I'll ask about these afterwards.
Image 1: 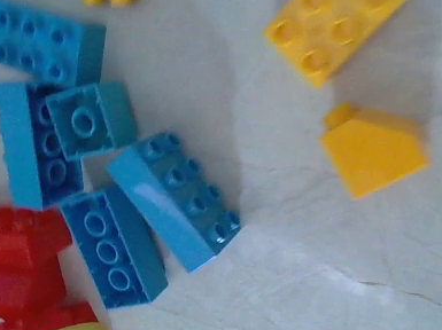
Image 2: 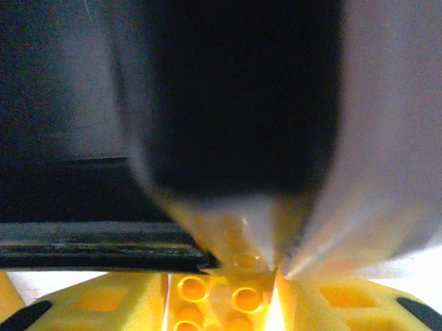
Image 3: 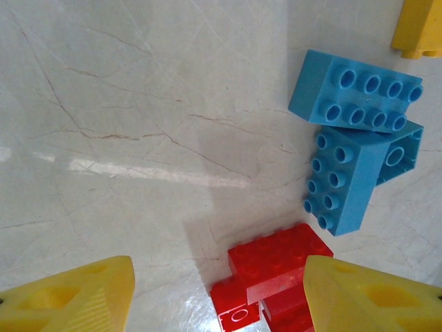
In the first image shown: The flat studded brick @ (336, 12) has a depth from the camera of 16.6 centimetres.
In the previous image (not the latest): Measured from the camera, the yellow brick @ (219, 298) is 8.6 centimetres away.
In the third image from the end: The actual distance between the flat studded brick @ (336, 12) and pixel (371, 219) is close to 9.4 centimetres.
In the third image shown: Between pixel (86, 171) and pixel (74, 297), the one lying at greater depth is pixel (86, 171).
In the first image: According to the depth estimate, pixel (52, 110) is 22.7 centimetres from the camera.
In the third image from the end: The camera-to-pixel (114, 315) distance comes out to 28.3 centimetres.
